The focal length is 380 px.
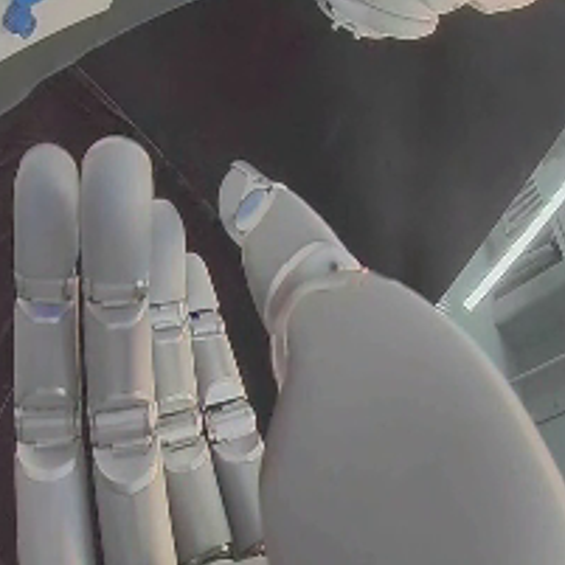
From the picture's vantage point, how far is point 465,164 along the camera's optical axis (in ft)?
3.53

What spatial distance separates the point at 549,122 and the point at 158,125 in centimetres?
121.0

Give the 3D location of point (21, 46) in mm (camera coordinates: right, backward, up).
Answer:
(-230, -271, 171)

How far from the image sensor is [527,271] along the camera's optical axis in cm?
260.0

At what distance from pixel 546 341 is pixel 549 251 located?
0.55m

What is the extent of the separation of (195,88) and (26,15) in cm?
74.5

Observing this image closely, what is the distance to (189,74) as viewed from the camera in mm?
921

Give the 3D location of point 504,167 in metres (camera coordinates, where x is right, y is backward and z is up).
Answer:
(0.710, -1.084, 0.313)

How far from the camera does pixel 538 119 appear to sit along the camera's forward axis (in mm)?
1037

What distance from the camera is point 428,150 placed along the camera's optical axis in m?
1.05

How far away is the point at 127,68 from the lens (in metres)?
0.89

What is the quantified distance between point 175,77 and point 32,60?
66.6cm

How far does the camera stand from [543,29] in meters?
0.94

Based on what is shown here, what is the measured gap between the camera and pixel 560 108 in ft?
3.37

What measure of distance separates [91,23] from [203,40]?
1.963 ft

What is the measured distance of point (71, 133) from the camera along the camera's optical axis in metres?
0.80

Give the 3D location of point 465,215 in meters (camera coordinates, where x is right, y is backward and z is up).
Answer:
(0.581, -1.127, 0.182)
